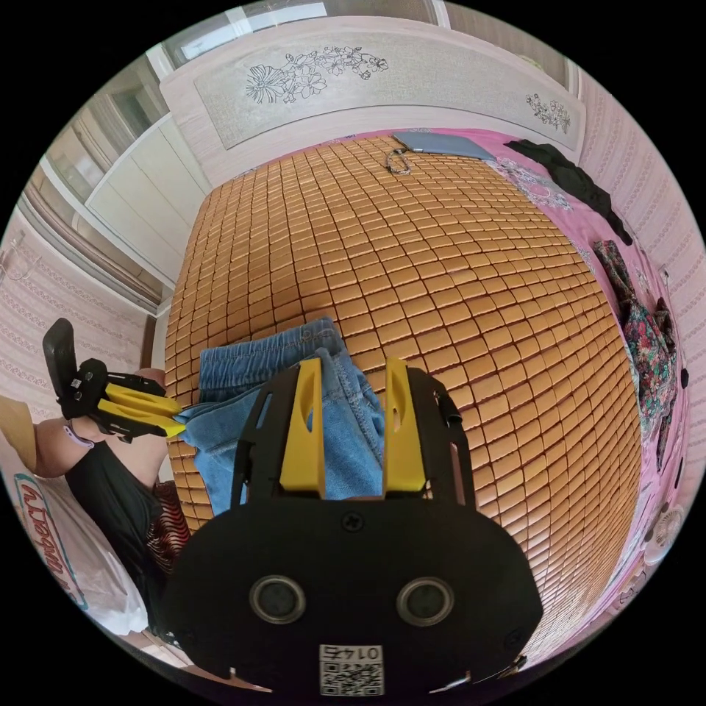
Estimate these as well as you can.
Between the spot at pixel (526, 405) and the spot at pixel (286, 307), the one lying at greater depth is the spot at pixel (286, 307).
As far as I can tell, the spot at pixel (252, 309) is 27.3 cm from the camera.
The camera's distance to the spot at pixel (301, 284) comes out to 27.3 cm.
Measured from the camera, the spot at pixel (325, 234) is 29.9 cm away.
The depth offset of the spot at pixel (220, 298) relative to the spot at pixel (483, 405) is 8.8 cm.
